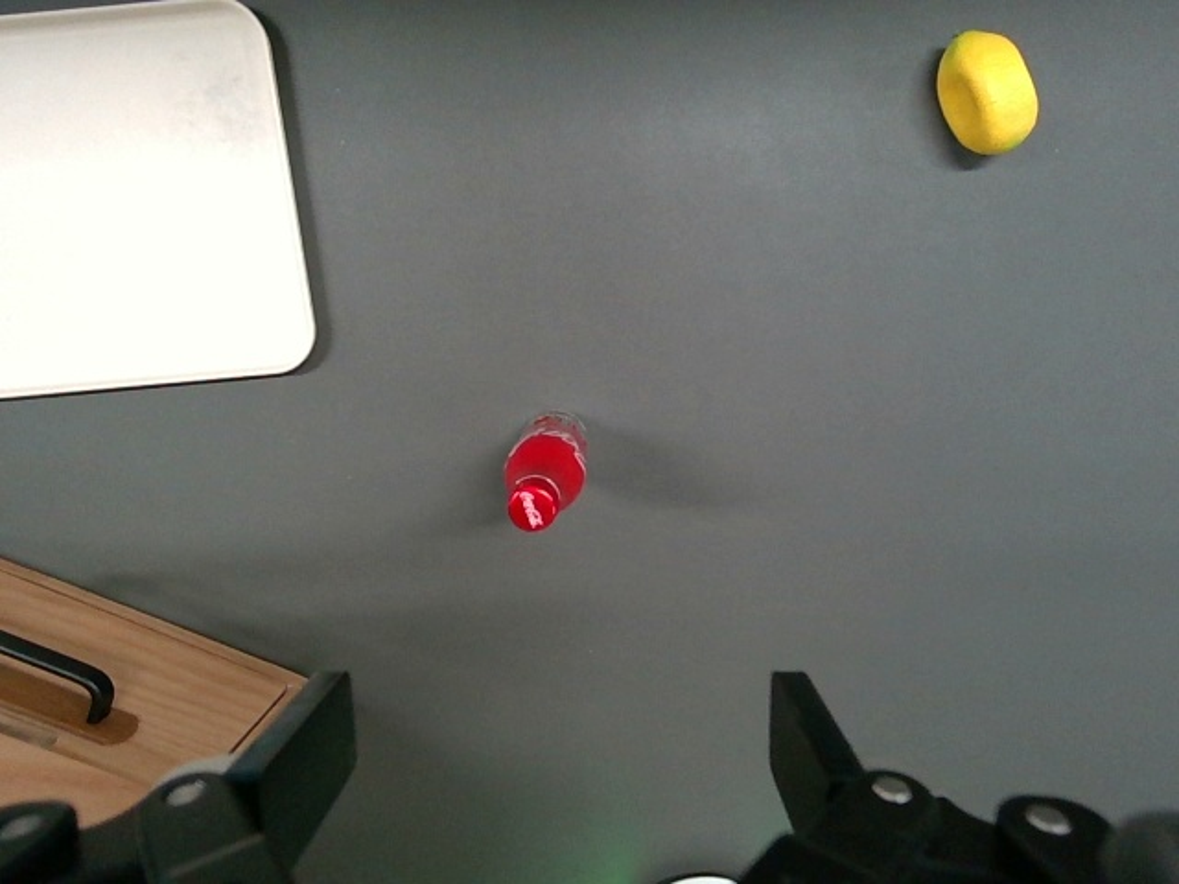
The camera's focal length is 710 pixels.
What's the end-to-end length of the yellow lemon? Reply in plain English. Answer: It's 8.5 centimeters long.
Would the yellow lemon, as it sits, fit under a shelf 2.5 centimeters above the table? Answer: No.
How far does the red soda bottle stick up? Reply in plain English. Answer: It stands 17.9 centimeters high.
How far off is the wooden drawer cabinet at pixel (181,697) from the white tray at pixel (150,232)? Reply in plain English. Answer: Close to 35.5 centimeters.
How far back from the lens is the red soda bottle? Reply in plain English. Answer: I'd estimate 42.2 centimeters.
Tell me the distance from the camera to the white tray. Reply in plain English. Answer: Its depth is about 53.8 centimeters.
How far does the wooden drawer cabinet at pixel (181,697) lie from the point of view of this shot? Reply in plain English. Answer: Roughly 53.4 centimeters from the viewpoint.
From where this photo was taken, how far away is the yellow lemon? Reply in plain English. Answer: Estimated at 47.0 centimeters.
